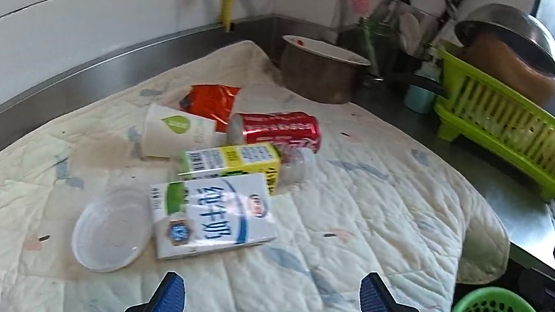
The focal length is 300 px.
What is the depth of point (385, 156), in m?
0.450
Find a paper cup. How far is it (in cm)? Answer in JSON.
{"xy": [177, 131], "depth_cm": 33.1}
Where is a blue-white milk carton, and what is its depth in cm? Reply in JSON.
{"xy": [211, 214], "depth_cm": 25.4}
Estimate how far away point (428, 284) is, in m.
0.286
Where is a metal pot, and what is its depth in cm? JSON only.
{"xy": [321, 72], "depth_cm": 51.1}
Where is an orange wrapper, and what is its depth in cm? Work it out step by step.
Position in the image: (211, 99)
Edge pixels: (186, 95), (232, 111)
Apparent size = sqrt((232 - 186)^2 + (111 - 95)^2) = 49 px
True size: about 7.6 cm
Distance from the camera = focal length * true size / apparent size = 300 * 7.6 / 49 = 46.5 cm
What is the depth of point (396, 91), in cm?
69.7
